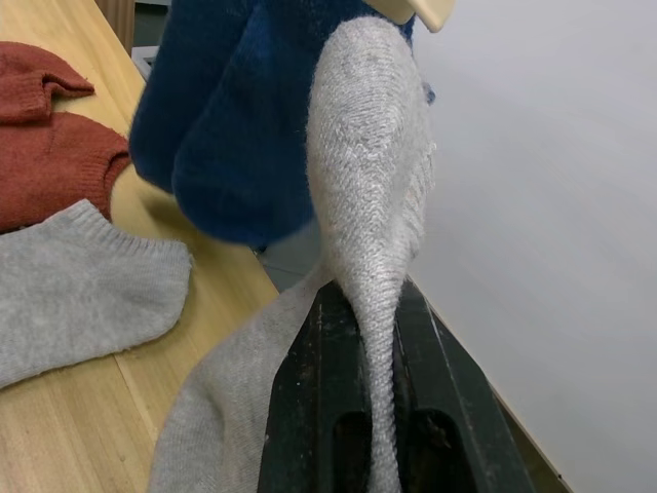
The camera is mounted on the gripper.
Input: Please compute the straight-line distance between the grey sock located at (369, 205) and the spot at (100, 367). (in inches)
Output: 7.1 inches
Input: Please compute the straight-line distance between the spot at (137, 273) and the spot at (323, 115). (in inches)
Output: 6.8 inches
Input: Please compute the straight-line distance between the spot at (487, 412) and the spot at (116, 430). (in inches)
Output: 7.2 inches
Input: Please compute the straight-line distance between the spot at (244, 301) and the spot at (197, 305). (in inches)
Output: 1.1 inches
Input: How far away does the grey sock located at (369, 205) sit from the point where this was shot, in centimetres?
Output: 7.2 centimetres
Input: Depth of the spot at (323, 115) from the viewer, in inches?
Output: 3.1 inches
